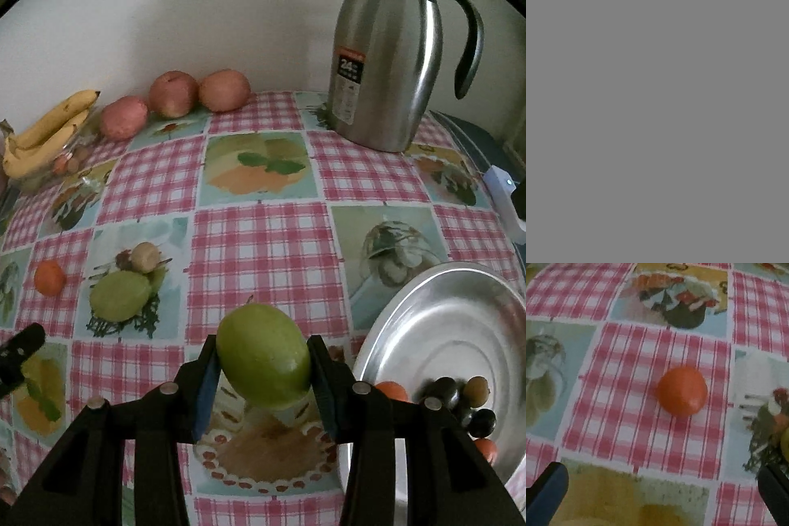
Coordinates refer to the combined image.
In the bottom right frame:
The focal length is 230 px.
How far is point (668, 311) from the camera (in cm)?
21.6
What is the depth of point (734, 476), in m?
0.158
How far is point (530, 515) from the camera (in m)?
0.065
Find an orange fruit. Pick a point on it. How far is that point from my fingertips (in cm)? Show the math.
Where the fingertips would meet: pixel (660, 456), depth ≈ 13.1 cm
Orange fruit: pixel (682, 390), depth ≈ 15.3 cm
Ahead = object depth − fingertip depth = 15.3 − 13.1 = 2.2 cm
Right of the fingertips ≈ 1.5 cm
Down from the fingertips ≈ -3.9 cm
Total distance = √(ahead² + right² + down²) = √(2.2² + 1.5² + (-3.9)²) = 4.7 cm
